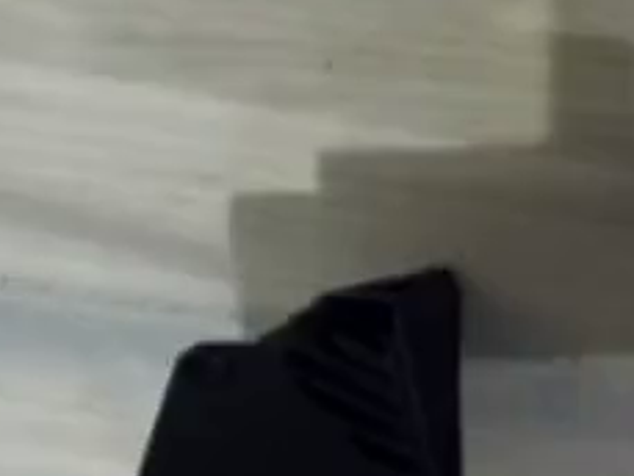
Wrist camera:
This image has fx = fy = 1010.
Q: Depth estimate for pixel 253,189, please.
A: 20.0 cm.
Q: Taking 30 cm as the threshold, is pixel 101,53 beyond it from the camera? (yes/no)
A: No.
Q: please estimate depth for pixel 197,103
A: 19.2 cm.
